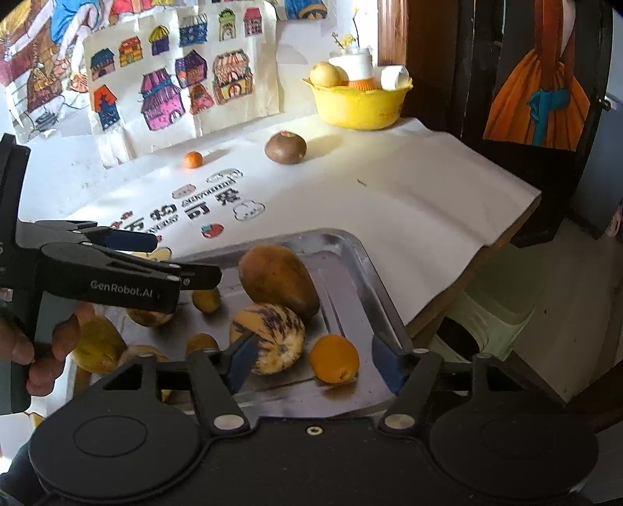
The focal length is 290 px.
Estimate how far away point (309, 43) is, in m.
0.481
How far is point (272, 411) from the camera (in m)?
0.186
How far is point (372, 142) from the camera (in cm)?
47.6
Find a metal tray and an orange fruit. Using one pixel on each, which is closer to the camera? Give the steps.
Metal tray: pixel (358, 310), depth ≈ 24.2 cm
Orange fruit: pixel (334, 357), depth ≈ 18.3 cm
Compare the depths: 18.3 < 24.2
Closer to the camera: orange fruit
